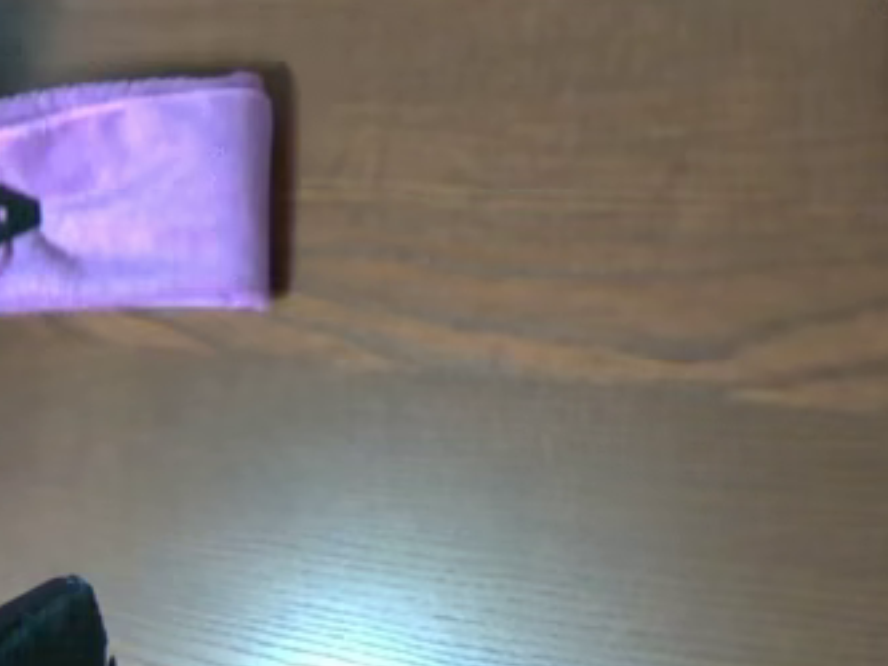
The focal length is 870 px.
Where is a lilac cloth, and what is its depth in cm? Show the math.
Position in the image: (137, 155)
Edge pixels: (111, 83), (116, 307)
Size in pixels = sqrt((116 - 111)**2 + (307 - 83)**2) = 224 px
Real size ~ 10.8 cm
Depth = focal length * real size / size in pixels = 870 * 10.8 / 224 = 41.9 cm
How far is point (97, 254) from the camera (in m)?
0.419
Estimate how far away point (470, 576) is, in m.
0.385
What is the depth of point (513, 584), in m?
0.380
